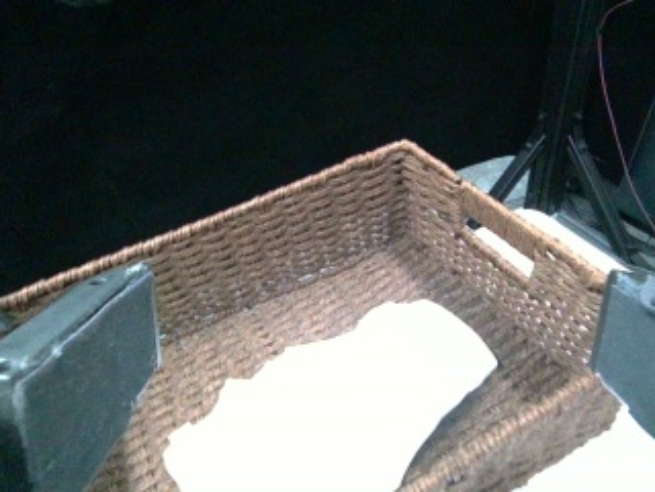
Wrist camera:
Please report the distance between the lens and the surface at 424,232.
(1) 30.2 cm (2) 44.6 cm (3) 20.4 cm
(2) 44.6 cm
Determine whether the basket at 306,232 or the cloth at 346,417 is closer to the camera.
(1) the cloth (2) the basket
(1) the cloth
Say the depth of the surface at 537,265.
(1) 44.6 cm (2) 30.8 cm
(2) 30.8 cm
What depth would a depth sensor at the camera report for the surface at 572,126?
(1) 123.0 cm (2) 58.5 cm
(1) 123.0 cm
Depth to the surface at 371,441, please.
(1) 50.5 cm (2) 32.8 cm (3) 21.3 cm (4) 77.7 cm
(2) 32.8 cm
